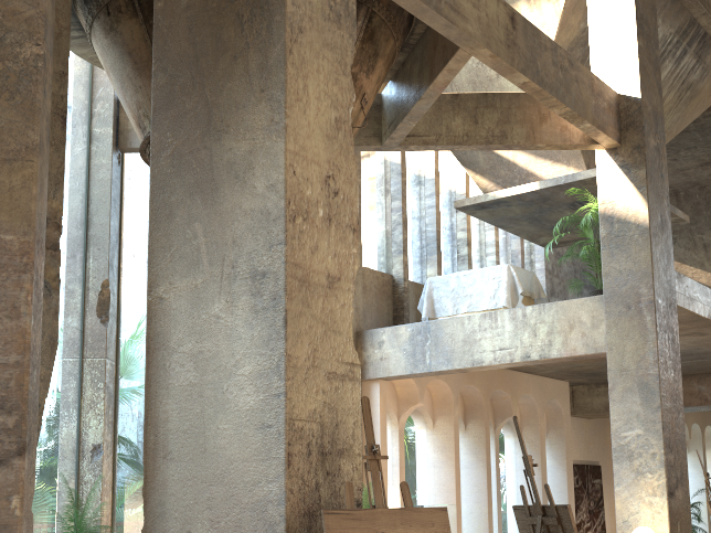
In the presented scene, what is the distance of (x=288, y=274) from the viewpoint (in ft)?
16.5

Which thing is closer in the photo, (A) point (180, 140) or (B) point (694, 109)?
(A) point (180, 140)

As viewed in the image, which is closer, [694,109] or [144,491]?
[144,491]

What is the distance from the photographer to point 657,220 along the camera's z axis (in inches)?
446

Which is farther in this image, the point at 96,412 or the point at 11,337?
the point at 96,412

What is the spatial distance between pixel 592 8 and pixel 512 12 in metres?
2.89

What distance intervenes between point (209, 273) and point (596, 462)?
1618cm

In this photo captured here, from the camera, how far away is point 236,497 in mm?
4959

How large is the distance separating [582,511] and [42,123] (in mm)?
15628

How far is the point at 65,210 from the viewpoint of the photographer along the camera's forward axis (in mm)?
44581

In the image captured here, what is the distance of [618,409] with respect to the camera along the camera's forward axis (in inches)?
429

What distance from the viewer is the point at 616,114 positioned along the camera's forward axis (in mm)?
11533

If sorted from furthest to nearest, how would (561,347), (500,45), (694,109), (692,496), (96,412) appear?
(692,496), (694,109), (561,347), (96,412), (500,45)

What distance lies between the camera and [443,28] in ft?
28.6

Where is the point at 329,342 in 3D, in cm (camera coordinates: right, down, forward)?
(-14, 41, 522)

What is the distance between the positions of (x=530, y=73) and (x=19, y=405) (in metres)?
6.34

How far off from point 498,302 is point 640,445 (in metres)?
3.31

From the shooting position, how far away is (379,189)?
173 feet

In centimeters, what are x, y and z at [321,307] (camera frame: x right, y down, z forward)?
(-18, 22, 521)

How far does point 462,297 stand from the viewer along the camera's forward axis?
1374 cm

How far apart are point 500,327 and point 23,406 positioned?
8.10 metres

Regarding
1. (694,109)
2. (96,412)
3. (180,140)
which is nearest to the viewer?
(180,140)

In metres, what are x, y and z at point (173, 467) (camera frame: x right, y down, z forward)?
(-1.00, 1.10, 5.29)
